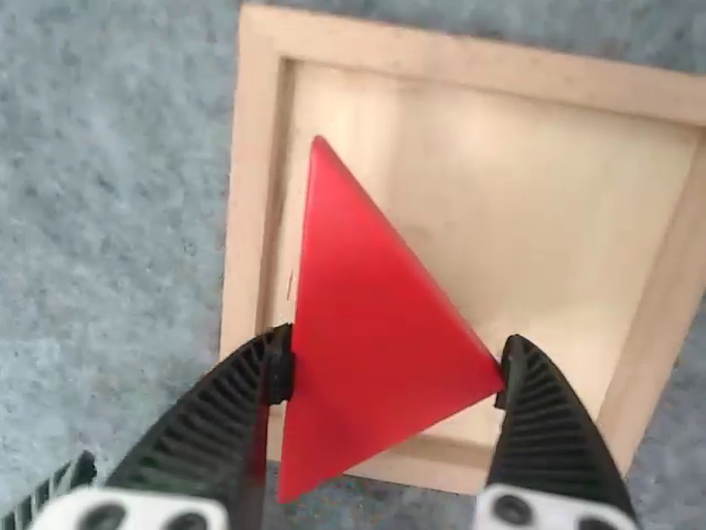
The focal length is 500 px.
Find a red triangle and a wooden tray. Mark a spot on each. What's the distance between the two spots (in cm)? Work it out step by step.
Red triangle: at (391, 361), depth ≈ 11.6 cm
Wooden tray: at (541, 176), depth ≈ 13.0 cm
Difference across the image ≈ 6.0 cm
Depth difference = 13.0 − 11.6 = 1.4 cm
Straight-line distance = √(difference across the image² + depth difference²) = √(6.0² + 1.4²) = 6.2 cm
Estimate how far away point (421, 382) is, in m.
0.118
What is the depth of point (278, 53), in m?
0.121
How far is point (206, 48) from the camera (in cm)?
13.1
